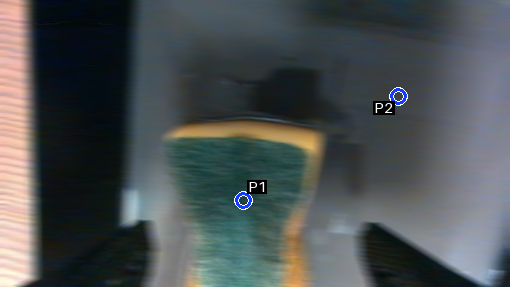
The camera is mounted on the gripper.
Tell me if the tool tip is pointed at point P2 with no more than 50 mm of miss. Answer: Nope.
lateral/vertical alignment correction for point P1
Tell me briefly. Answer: The offset is 4 mm to the left and 16 mm up.
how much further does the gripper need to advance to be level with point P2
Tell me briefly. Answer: 33 mm or so.
